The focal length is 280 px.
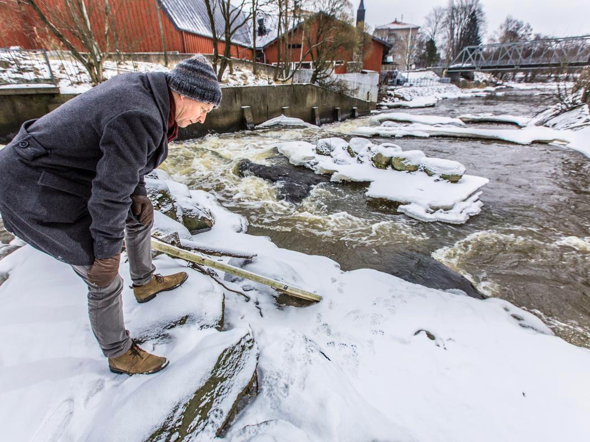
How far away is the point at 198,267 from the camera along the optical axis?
2525 mm

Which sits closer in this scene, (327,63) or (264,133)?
(264,133)

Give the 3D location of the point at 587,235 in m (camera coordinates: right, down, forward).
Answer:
(4.95, 0.25, 4.89)

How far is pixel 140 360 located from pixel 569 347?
366cm

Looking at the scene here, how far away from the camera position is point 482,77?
4544 cm

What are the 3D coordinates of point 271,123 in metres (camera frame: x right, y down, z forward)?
(-1.17, -4.85, 13.93)

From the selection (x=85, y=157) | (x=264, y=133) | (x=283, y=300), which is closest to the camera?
(x=85, y=157)

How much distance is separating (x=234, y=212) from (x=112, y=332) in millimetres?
4027

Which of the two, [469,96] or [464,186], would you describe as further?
[469,96]

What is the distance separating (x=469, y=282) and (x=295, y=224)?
2770 mm

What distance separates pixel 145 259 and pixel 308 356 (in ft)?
4.40

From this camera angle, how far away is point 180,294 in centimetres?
207

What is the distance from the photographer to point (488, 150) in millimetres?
10524

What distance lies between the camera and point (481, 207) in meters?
5.85

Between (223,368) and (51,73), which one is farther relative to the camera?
(51,73)

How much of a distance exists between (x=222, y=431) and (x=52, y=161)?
1541 mm

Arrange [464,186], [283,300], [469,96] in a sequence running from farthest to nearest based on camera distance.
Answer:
1. [469,96]
2. [464,186]
3. [283,300]

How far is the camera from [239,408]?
163cm

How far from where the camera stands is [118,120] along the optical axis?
117cm

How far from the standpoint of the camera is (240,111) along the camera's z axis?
42.5 feet

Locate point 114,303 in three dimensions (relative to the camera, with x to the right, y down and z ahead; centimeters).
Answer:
(-95, 43, 145)

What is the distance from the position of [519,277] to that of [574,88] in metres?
18.9

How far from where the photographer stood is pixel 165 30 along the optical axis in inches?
701
